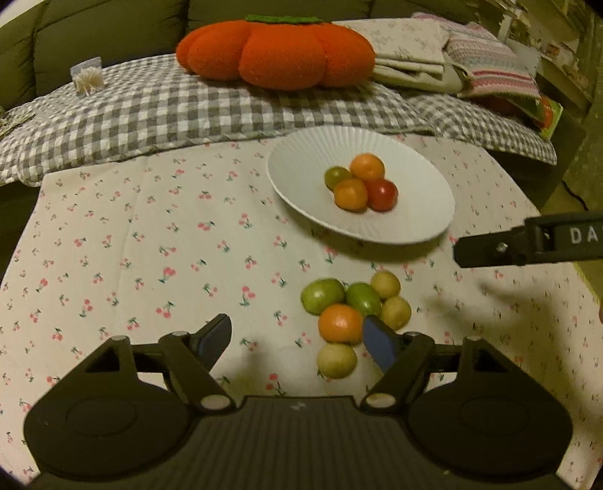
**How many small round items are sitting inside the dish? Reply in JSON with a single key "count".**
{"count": 4}

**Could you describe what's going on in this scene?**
A black two-fingered gripper is reaching over a table covered with a floral cloth, close to some small round fruit-like items in green, yellowish and orange. A white dish nearby holds a few more of them. Behind the table is a dark green sofa with a checkered cover and a pumpkin-shaped cushion on it.

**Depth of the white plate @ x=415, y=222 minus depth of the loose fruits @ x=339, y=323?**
My estimate is 3.2in.

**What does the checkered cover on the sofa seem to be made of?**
Woven fabric

